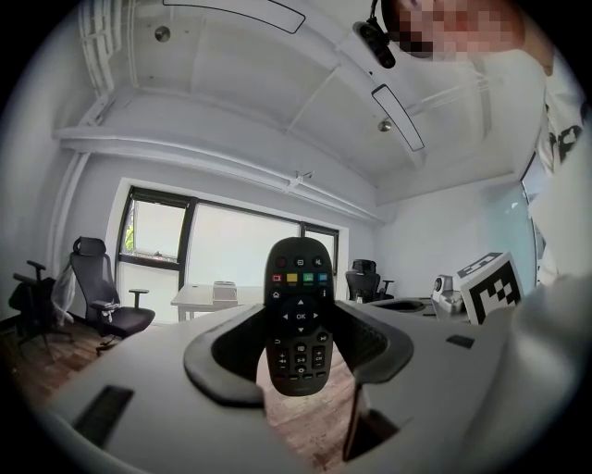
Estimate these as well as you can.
The black remote control at [297, 315] appears at a camera distance of 8 cm.
The range from the camera to the spot at pixel [408, 154] is 209 cm.
The spot at pixel [346, 211] sits 242 cm from the camera.
Seen from the camera, the spot at pixel [242, 244] lies at a depth of 190 cm.
Between the spot at pixel [335, 122] and the spot at pixel [395, 280], the one that comes first in depth is the spot at pixel [335, 122].
